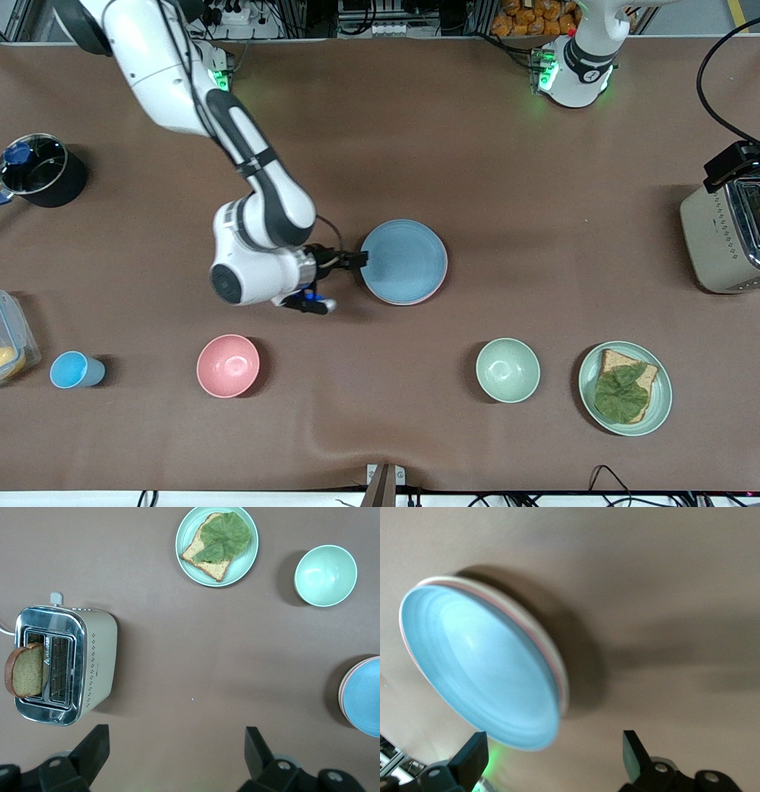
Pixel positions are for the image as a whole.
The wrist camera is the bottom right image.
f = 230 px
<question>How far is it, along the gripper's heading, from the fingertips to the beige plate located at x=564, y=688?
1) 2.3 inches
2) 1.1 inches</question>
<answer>1</answer>
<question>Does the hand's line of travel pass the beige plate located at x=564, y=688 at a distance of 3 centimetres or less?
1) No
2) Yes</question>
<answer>2</answer>
